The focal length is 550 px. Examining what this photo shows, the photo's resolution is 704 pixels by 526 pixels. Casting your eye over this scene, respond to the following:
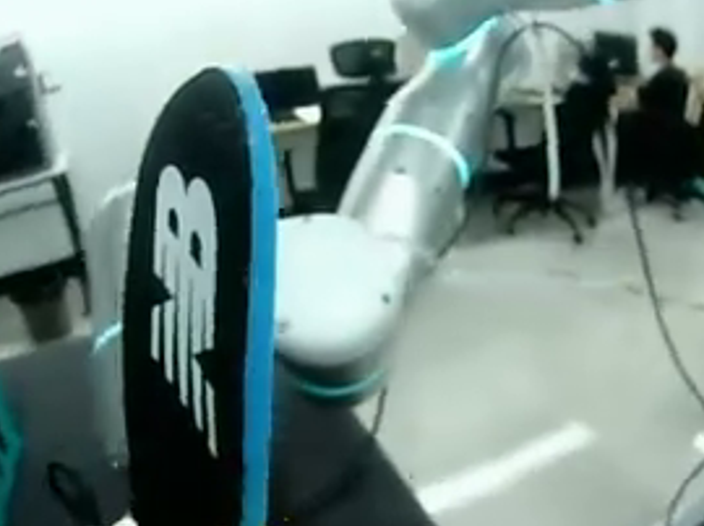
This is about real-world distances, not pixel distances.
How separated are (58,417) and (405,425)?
1.282m

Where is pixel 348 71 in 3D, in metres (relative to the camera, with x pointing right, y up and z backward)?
(0.006, 0.725, -2.004)

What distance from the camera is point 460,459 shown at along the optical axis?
1540mm

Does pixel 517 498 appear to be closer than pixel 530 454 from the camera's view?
Yes

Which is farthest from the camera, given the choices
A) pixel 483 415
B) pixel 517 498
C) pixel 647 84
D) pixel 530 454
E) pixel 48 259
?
pixel 647 84

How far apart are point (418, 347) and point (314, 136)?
3.482 ft

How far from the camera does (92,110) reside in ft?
8.308

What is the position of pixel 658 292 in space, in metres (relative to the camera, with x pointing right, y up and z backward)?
(1.548, -0.102, -2.459)

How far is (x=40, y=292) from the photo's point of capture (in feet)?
7.426

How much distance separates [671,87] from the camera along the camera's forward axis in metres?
3.331

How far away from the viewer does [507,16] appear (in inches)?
20.20

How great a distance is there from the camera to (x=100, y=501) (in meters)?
0.448

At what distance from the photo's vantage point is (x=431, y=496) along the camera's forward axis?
1408mm

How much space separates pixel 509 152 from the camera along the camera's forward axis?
3.222 metres

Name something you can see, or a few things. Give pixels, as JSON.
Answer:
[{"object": "insole", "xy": [196, 316]}]

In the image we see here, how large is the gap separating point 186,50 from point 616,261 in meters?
2.537

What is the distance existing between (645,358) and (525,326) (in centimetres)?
53.3

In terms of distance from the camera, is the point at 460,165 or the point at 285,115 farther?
the point at 285,115
